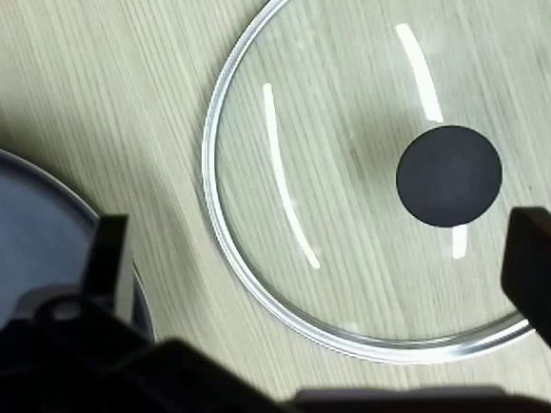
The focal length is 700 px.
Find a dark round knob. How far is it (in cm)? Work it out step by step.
Location: (450, 167)
Edges: (396, 176), (501, 176)
Size in pixels = 501 - 396 = 105 px
Physical size: about 5.6 cm
Depth = focal length * physical size / size in pixels = 700 * 5.6 / 105 = 37.3 cm
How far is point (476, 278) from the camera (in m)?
0.461
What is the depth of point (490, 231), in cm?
45.6
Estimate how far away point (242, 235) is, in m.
0.462
